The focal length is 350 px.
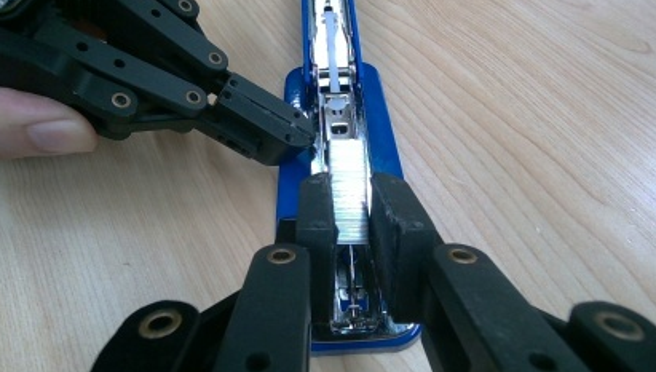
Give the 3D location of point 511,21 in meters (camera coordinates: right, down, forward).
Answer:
(0.108, -0.097, 0.203)

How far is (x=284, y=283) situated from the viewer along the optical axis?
63 mm

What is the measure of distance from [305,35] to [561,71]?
0.455 feet

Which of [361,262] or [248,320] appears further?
[361,262]

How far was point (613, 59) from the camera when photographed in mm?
190

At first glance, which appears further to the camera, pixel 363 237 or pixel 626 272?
pixel 626 272

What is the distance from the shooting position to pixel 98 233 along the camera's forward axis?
0.155 meters

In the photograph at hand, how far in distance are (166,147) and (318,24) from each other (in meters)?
0.095

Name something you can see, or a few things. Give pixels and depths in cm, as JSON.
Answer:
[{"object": "stapler", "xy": [337, 138], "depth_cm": 12.0}, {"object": "staples", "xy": [348, 189], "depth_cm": 9.8}]

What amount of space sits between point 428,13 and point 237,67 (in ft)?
0.387

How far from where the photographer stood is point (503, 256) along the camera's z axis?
14.6 cm

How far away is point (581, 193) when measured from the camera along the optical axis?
15.7 cm

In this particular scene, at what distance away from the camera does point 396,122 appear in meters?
0.175

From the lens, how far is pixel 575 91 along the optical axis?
181mm

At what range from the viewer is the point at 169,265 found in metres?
0.148

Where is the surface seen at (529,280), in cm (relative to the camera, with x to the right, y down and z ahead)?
(8.2, 3.8, 14.2)

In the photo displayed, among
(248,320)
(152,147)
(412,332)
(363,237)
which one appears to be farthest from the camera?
(152,147)

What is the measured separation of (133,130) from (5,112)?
0.107ft
